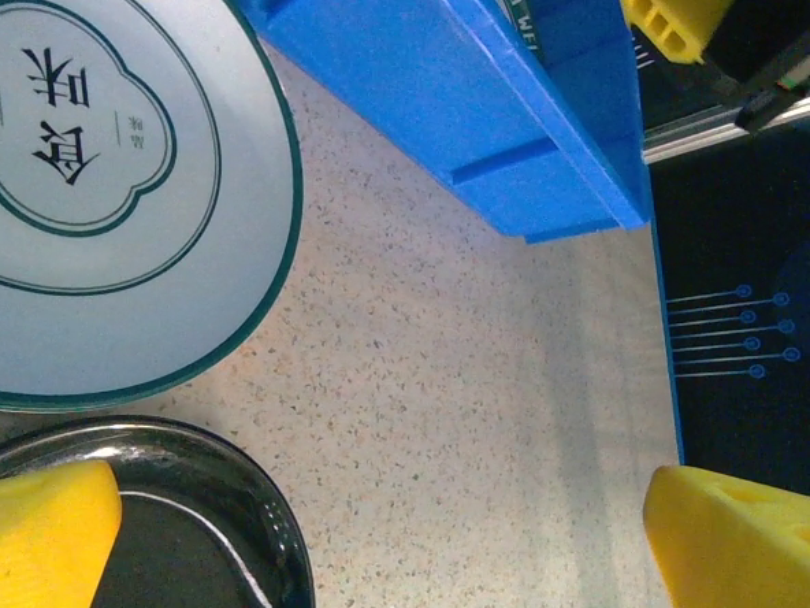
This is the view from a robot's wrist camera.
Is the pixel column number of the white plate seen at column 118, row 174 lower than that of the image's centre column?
yes
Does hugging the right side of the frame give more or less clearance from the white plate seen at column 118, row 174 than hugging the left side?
more
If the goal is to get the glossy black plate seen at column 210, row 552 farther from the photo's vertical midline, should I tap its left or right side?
right
